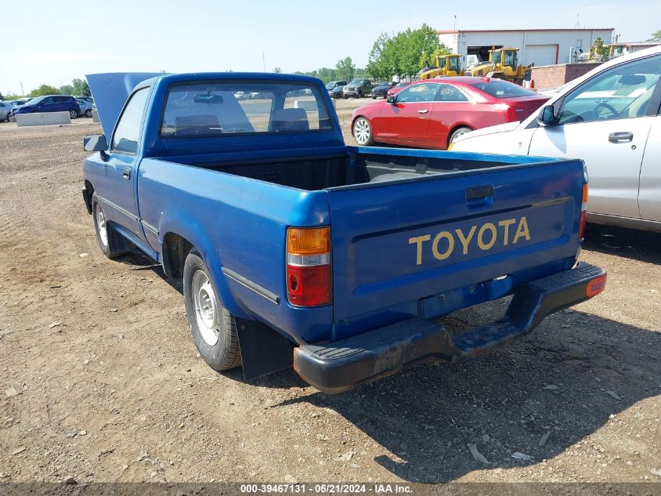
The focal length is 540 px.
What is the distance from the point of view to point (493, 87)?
10.1 meters

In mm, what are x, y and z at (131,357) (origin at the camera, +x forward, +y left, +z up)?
(3837, 1401, -774)

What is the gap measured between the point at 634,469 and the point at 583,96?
4.06 m

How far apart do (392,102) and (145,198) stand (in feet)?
27.8

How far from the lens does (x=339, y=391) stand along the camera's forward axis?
8.00 feet

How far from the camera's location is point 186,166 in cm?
335

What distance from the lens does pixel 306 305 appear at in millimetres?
2416

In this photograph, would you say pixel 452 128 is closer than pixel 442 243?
No

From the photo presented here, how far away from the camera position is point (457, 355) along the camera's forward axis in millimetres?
2750

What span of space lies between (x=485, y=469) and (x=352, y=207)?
142cm

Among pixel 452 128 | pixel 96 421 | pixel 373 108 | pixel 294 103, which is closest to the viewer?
pixel 96 421

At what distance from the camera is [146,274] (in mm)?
5577

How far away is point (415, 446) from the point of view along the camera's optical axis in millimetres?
2803

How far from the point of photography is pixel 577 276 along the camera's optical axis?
326cm

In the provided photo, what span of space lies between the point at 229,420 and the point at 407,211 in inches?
62.1

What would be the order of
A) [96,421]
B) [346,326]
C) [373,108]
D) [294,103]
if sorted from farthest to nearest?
1. [373,108]
2. [294,103]
3. [96,421]
4. [346,326]

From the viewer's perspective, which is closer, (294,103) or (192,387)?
(192,387)

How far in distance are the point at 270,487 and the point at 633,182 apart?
4.27 meters

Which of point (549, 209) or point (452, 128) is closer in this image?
point (549, 209)

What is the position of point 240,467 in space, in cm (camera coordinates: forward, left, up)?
(269, 45, -108)

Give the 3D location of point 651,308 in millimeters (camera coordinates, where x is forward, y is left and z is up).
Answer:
(4291, -2529, -476)

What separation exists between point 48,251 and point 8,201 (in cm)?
392

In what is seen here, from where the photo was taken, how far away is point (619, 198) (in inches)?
201
